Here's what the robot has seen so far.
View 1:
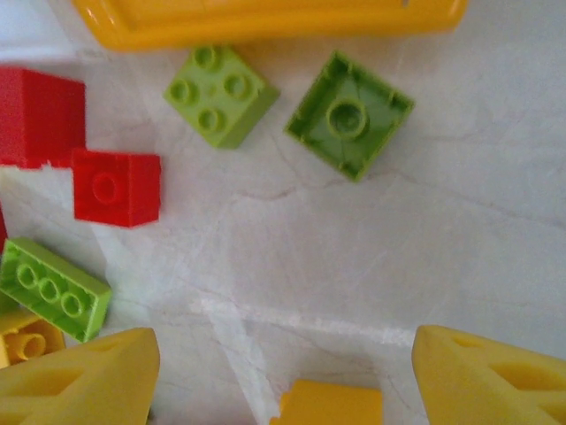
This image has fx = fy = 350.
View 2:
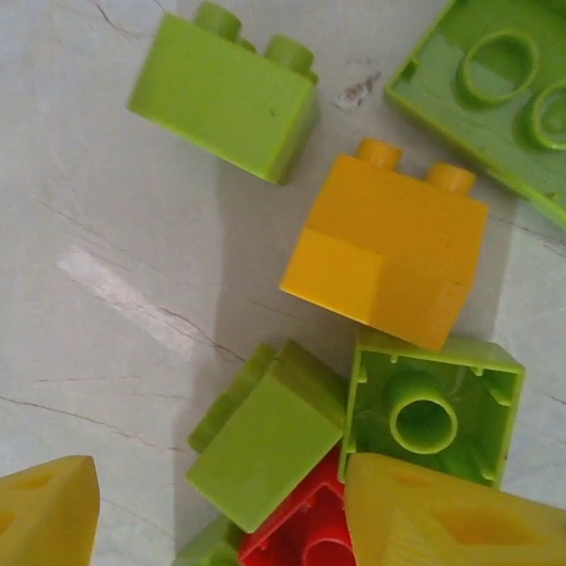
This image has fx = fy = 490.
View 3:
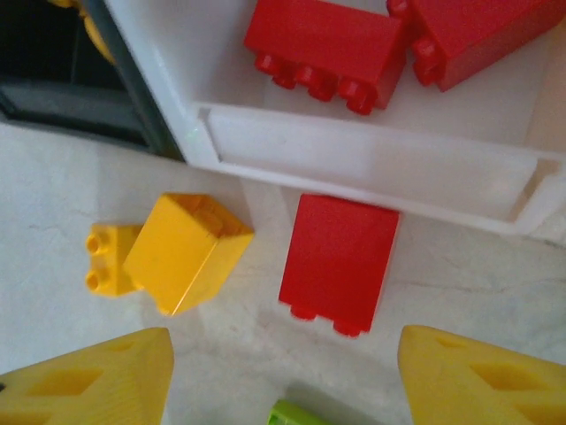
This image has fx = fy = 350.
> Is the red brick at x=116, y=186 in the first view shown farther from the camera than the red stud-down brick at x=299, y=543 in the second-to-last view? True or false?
True.
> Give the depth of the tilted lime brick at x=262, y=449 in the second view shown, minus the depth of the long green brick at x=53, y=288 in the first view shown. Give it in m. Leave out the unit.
-0.085
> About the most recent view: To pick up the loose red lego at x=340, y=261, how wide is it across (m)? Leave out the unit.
0.032
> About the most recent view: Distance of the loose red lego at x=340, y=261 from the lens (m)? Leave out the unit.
0.110
